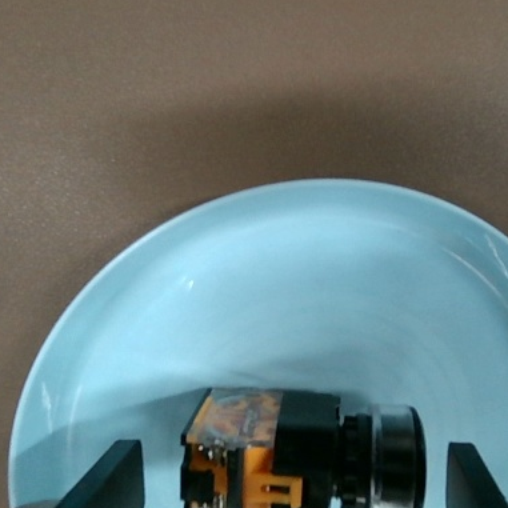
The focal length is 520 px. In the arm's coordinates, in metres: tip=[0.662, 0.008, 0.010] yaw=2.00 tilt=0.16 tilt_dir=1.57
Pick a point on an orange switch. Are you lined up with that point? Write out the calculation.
Orange switch: pixel (296, 463)
Spot straight below the gripper: (294, 470)
Offset right in the picture: about -0.002 m
Offset up in the picture: about 0.015 m
Picture right, in the arm's axes = (cos(yaw), sin(yaw)) = (cos(2.00), sin(2.00)) = (-0.416, 0.909)
Picture up, in the arm's axes = (-sin(yaw), cos(yaw)) = (-0.909, -0.416)
Move = offset right * picture right + offset up * picture up = -0.002 * (-0.416, 0.909) + 0.015 * (-0.909, -0.416) = (-0.013, -0.008) m
Goal = tip + move = (0.662, 0.008) + (-0.013, -0.008) = (0.649, 0.000) m
Length of the move = sqrt((-0.013)^2 + (-0.008)^2) = 0.015 m
Lined up (within 0.02 m)? 0.015 < 0.02, so yes
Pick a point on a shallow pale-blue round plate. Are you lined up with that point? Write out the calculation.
Shallow pale-blue round plate: pixel (296, 256)
Spot straight below the gripper: (294, 470)
Offset right in the picture: about 0.003 m
Offset up in the picture: about 0.068 m
Picture right, in the arm's axes = (cos(yaw), sin(yaw)) = (cos(2.00), sin(2.00)) = (-0.416, 0.909)
Picture up, in the arm's axes = (-sin(yaw), cos(yaw)) = (-0.909, -0.416)
Move = offset right * picture right + offset up * picture up = 0.003 * (-0.416, 0.909) + 0.068 * (-0.909, -0.416) = (-0.063, -0.026) m
Goal = tip + move = (0.662, 0.008) + (-0.063, -0.026) = (0.599, -0.018) m
Length of the move = sqrt((-0.063)^2 + (-0.026)^2) = 0.068 m
Lined up (within 0.02 m)? 0.068 >= 0.02, so no
